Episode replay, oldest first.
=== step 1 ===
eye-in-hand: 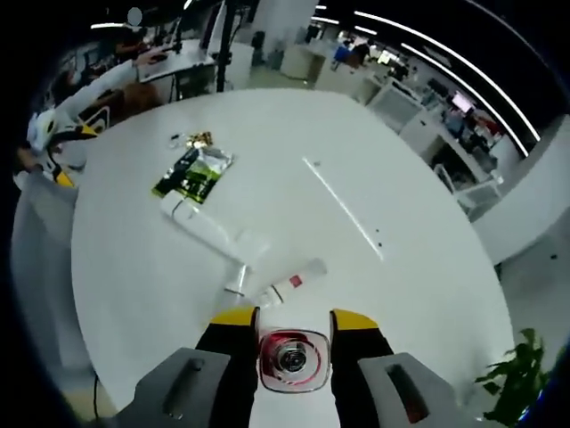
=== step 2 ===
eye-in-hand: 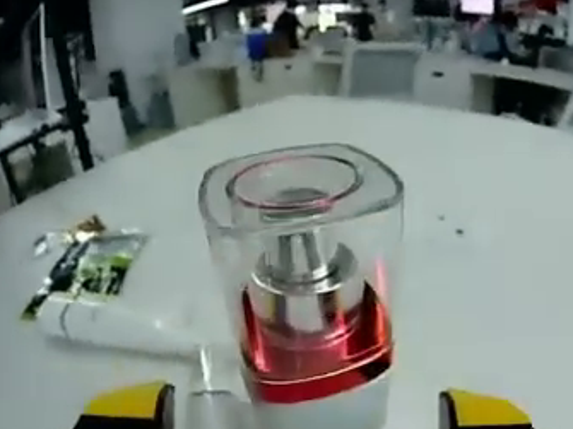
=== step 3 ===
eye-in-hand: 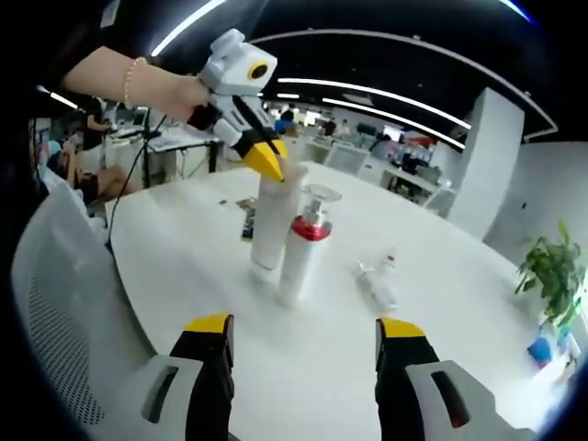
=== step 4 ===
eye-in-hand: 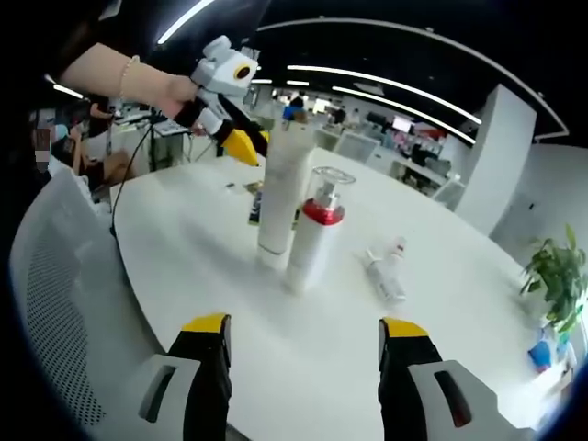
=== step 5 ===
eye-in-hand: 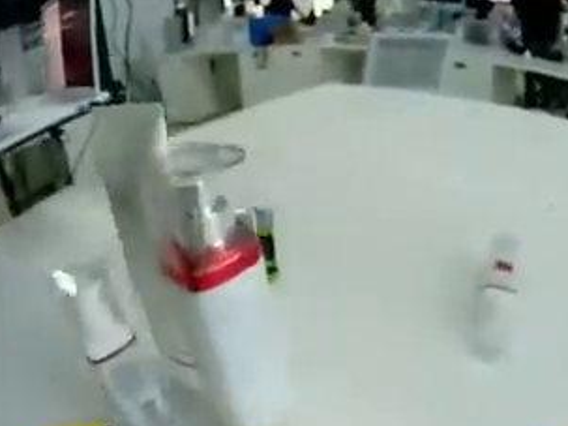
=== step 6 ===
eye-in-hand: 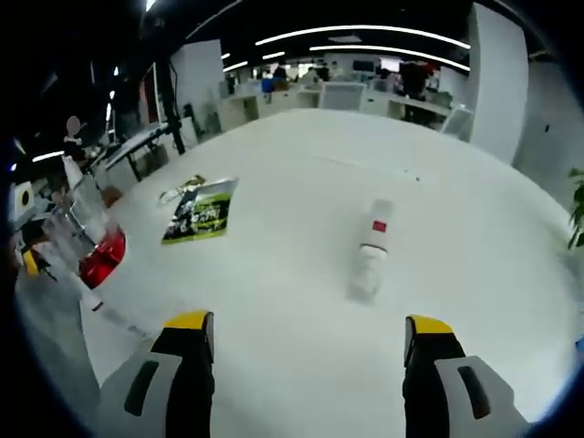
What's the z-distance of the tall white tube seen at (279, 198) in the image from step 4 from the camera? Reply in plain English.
Estimated at 22.7 cm.
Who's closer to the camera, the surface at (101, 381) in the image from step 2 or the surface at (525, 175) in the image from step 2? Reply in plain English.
The surface at (101, 381) in the image from step 2, by the look of it.
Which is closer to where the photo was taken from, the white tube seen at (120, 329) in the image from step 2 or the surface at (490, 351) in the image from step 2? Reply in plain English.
the surface at (490, 351) in the image from step 2
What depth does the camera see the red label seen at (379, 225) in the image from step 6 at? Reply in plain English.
Around 19.7 cm.
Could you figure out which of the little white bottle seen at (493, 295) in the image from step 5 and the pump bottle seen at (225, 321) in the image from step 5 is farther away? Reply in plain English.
Farther: the little white bottle
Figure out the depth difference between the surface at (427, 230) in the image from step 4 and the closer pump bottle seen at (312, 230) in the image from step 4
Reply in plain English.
The surface at (427, 230) in the image from step 4 is farther by 34.6 cm.
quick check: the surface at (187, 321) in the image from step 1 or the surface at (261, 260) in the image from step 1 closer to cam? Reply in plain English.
Pretty sure it's the surface at (187, 321) in the image from step 1.
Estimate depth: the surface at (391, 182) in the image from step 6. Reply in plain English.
Estimated at 31.1 cm.
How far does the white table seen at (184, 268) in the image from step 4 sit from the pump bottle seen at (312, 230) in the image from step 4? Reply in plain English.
That's roughly 19.7 cm.
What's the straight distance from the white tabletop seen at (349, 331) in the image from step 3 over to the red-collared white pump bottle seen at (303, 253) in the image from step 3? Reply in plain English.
I'd say 13.8 cm.
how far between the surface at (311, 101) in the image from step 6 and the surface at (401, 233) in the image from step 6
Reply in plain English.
Looks like 244.9 cm.
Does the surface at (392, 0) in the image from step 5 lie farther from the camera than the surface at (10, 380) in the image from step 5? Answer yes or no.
yes
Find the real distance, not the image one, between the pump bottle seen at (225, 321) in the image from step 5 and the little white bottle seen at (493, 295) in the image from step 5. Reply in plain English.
Around 20.5 cm, point to point.
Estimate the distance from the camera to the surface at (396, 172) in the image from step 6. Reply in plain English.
It's about 34.0 cm away.
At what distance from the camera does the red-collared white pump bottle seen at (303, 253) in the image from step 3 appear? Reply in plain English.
That's 21.0 cm.
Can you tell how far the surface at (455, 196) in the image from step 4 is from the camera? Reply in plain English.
I'd estimate 158.0 cm.
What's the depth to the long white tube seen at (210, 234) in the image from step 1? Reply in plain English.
Somewhere near 25.7 cm.
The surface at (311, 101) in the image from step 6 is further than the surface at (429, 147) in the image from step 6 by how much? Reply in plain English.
Estimated 162.0 cm.
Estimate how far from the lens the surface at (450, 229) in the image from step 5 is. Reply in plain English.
The camera is 39.5 cm from the surface at (450, 229) in the image from step 5.
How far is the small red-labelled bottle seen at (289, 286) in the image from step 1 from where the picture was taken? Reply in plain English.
The small red-labelled bottle seen at (289, 286) in the image from step 1 sits about 23.6 cm away.
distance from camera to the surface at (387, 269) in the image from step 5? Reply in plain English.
34.7 cm or so.
